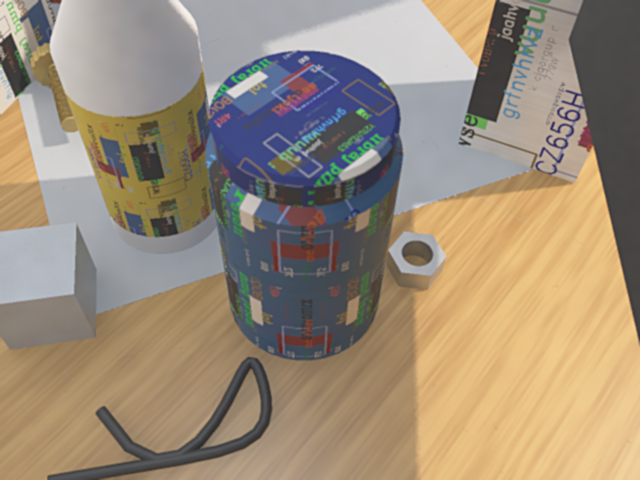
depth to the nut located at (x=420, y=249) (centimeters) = 36
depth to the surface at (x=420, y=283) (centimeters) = 35
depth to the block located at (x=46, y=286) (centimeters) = 31
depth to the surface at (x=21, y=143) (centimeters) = 41
